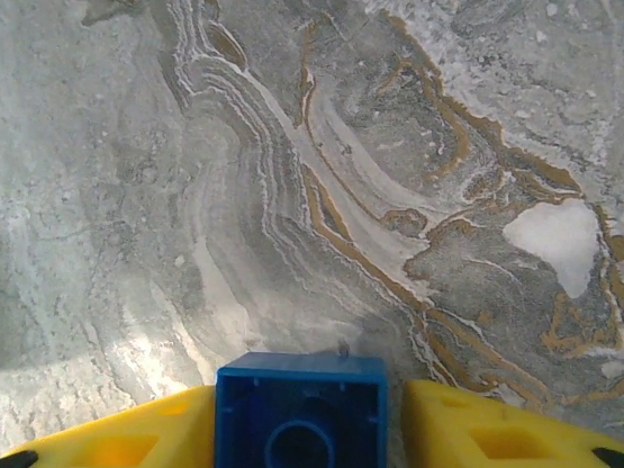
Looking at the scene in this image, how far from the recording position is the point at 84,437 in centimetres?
6.8

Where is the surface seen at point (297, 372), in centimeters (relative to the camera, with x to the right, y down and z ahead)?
(-0.3, 2.5, 8.0)

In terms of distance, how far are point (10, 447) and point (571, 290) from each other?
0.474 ft

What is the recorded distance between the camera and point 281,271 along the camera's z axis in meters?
0.107

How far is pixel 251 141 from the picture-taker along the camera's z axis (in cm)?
11.1

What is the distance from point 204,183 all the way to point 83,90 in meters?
0.045

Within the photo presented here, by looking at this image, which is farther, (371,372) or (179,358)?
(179,358)

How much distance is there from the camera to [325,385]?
0.305 ft

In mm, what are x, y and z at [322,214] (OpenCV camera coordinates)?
(2, -5, 107)

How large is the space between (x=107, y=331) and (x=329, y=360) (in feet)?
0.196

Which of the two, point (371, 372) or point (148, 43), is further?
point (148, 43)

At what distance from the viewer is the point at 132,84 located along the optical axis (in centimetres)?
11.8

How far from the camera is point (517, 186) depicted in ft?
0.329

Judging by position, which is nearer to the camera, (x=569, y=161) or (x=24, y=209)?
(x=569, y=161)

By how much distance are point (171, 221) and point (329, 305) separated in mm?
46

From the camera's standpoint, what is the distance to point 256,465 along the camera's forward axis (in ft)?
0.300

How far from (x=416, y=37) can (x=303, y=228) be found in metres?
0.054

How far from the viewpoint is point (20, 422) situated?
114 millimetres

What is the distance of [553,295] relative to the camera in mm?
97

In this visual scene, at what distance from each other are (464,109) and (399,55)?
21mm

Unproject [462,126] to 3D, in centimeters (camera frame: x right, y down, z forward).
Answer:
(3.5, -2.5, 10.3)
